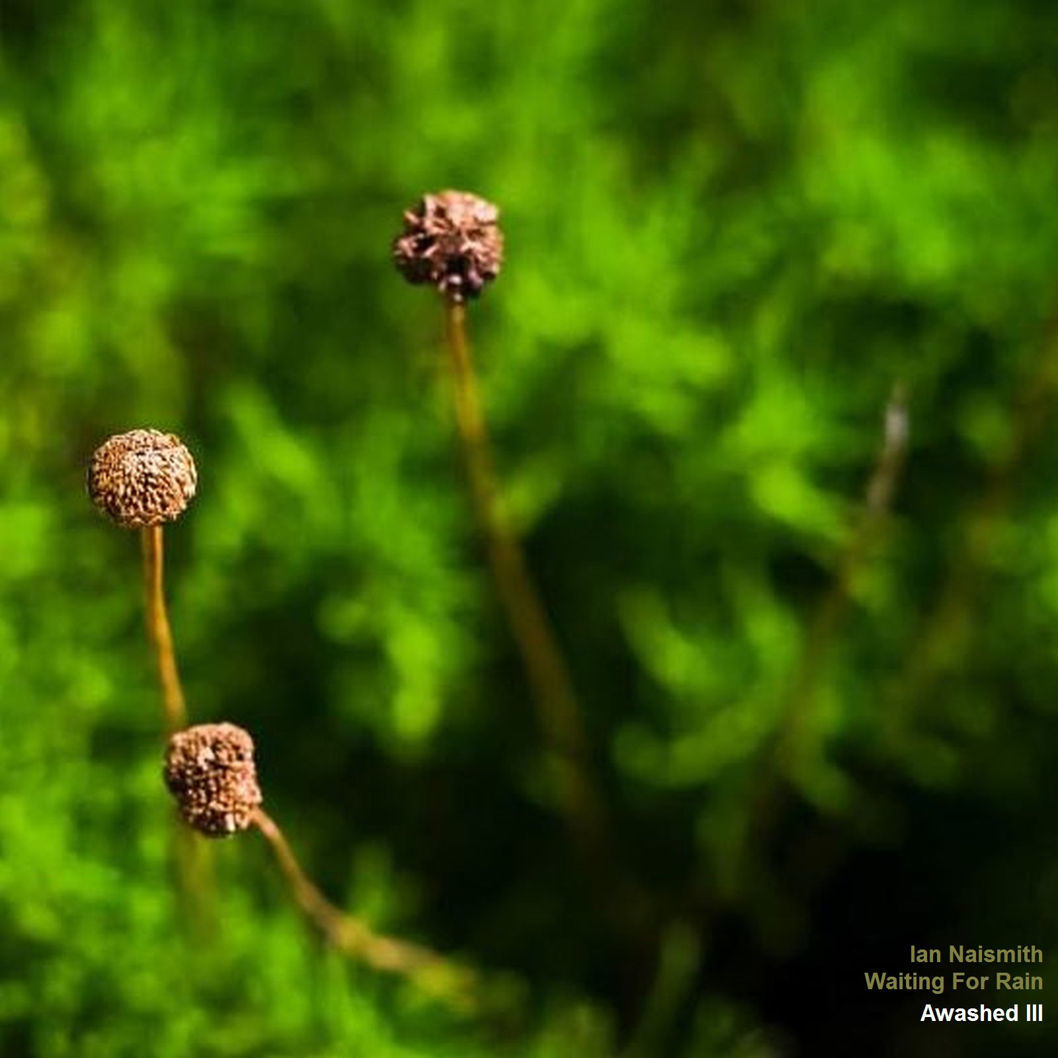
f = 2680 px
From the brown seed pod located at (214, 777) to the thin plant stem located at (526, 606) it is 5.6cm.
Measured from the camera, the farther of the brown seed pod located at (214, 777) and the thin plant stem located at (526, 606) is the thin plant stem.
